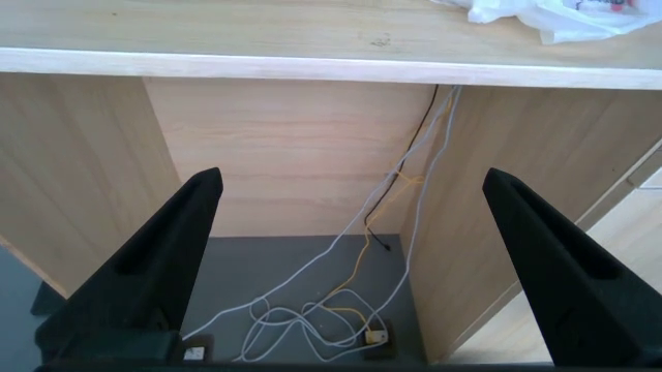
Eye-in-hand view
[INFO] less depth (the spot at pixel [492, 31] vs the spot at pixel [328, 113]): the spot at pixel [492, 31]
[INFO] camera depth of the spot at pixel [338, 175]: 1076 mm
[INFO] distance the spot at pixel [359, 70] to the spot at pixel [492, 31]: 144 mm
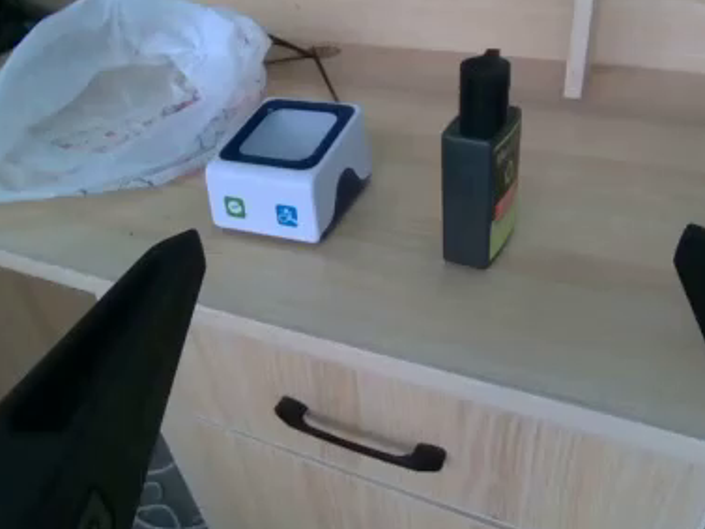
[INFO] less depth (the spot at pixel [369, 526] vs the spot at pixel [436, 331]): the spot at pixel [436, 331]
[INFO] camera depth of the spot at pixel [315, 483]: 525 mm
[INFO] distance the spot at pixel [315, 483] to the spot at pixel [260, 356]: 161 mm
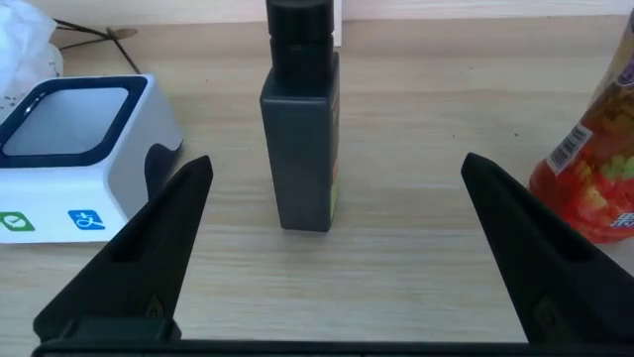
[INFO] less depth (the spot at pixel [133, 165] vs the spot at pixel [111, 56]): the spot at pixel [133, 165]
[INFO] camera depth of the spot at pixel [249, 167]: 276 mm
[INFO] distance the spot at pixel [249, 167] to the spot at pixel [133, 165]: 90 mm
